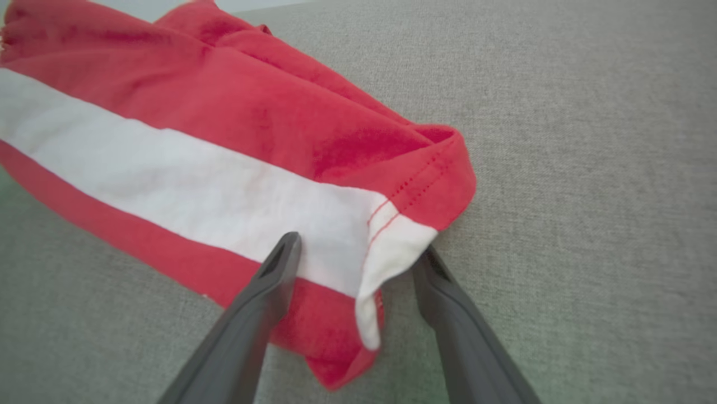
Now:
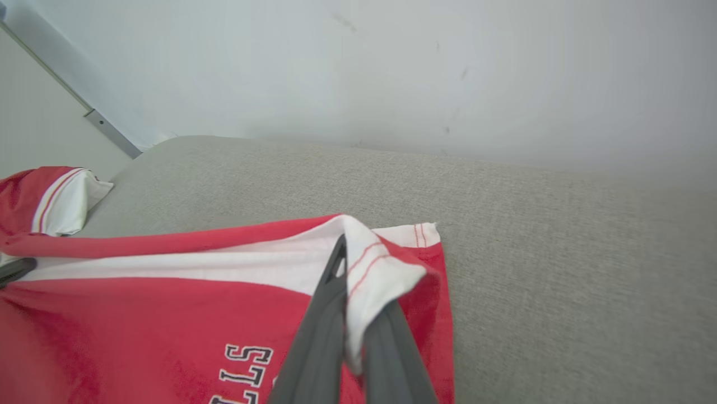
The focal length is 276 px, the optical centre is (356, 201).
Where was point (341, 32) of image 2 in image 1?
out of view
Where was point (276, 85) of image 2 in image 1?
out of view
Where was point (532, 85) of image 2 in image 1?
out of view
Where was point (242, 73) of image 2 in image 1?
out of view
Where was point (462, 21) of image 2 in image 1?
out of view
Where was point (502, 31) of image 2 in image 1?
out of view
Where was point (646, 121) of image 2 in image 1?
out of view
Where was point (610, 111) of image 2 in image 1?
out of view
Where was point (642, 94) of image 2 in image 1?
out of view
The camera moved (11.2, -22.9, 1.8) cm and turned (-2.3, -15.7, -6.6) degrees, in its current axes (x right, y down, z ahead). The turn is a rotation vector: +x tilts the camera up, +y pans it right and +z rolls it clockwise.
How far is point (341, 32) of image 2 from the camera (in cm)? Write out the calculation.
In image 1: out of view, so can't triangulate
Depth by eye ≈ 39.6 cm
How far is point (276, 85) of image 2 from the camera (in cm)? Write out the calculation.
In image 1: out of view, so can't triangulate
Depth by eye ≈ 54.7 cm
